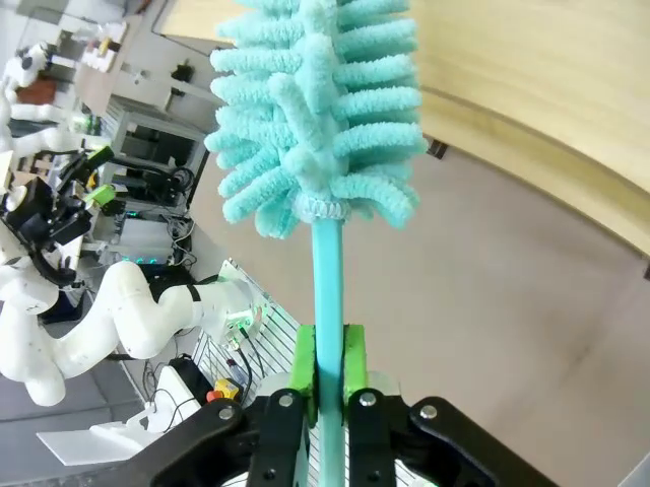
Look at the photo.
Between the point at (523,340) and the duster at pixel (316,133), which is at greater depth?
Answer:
The point at (523,340).
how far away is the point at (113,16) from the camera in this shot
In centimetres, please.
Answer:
Approximately 416.2 centimetres.
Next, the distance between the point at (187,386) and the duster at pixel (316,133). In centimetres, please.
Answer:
Approximately 118.7 centimetres.
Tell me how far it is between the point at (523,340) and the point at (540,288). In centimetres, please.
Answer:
Approximately 8.3 centimetres.
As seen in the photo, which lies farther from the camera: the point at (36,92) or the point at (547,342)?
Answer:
The point at (36,92).
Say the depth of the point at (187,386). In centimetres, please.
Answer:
Approximately 108.8 centimetres.
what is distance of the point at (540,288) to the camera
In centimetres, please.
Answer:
Approximately 47.9 centimetres.
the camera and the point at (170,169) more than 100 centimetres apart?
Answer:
Yes.
